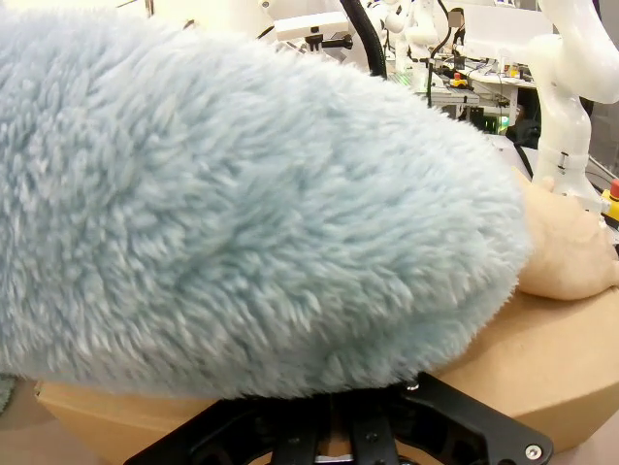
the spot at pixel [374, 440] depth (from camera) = 7.9 cm
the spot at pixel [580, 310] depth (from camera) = 16.2 cm
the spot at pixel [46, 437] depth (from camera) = 20.3 cm
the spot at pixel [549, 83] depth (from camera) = 51.6 cm
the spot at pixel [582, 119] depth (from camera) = 50.2 cm
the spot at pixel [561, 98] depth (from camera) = 51.0 cm
